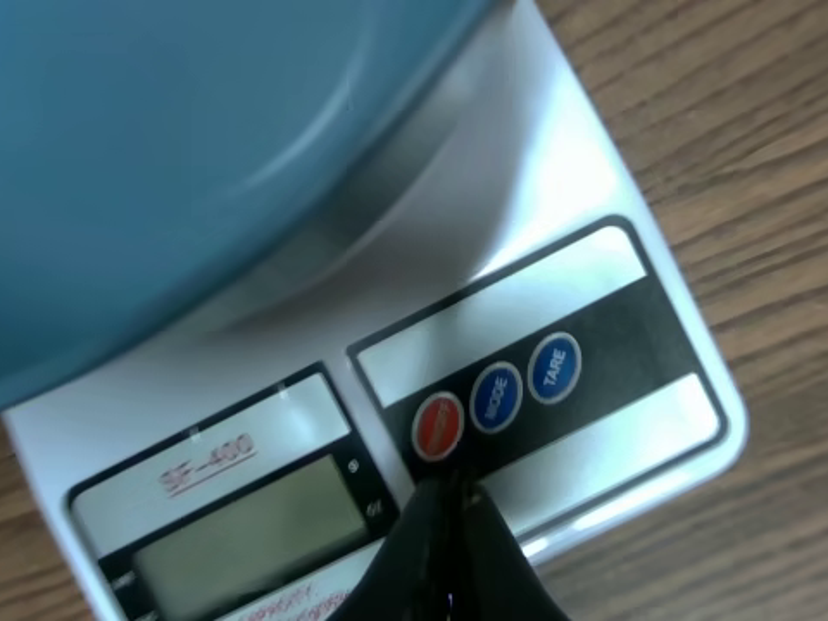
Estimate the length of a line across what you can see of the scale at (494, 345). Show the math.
Actual size ≈ 15.2 cm
Edge pixels: (52, 529), (652, 217)
Size in pixels = √((652 − 52)² + (529 − 217)²) = 676 px
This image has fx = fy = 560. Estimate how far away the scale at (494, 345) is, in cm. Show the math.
Distance = focal length × actual size / size in pixels = 560 × 15.2 / 676 = 12.6 cm
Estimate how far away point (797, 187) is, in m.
0.141
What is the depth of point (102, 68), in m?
0.122
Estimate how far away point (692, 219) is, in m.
0.142
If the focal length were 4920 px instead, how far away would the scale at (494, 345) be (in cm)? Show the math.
Distance = focal length × actual size / size in pixels = 4920 × 15.2 / 676 = 110.6 cm
